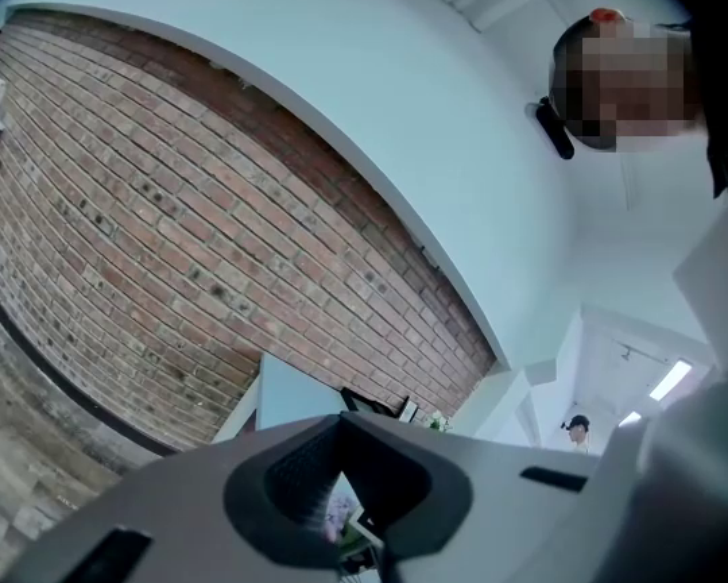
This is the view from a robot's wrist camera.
### What distance separates point (264, 405) from the camera? Answer in cm. Digits only.
39.2

### What distance separates point (170, 361) from the camera? Answer in cm. Digits only.
49.2

### What distance separates point (452, 350) from the camera? Answer in cm. Digits only.
104.7

### What distance separates point (325, 412) from the camera? Answer in cm. Digits only.
56.3

### What distance separates point (387, 158) from the camera? Answer in cm. Digits only.
57.6

### What distance separates point (157, 355) from the camera? Answer in cm. Digits only.
46.8

